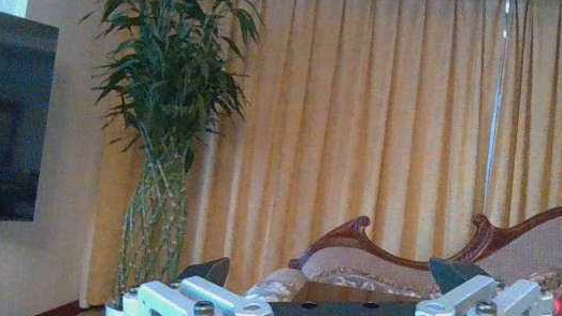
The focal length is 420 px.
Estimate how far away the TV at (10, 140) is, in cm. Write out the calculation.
Actual span ≈ 94.0 cm
Endpoints: (10, 15), (10, 219)
Span in the image = 219 - 15 = 204 px
Distance = focal length * actual span / span in the image = 420 * 94.0 / 204 = 193.5 cm
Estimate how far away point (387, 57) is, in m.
2.66
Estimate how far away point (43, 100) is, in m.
2.02
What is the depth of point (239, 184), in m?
2.72
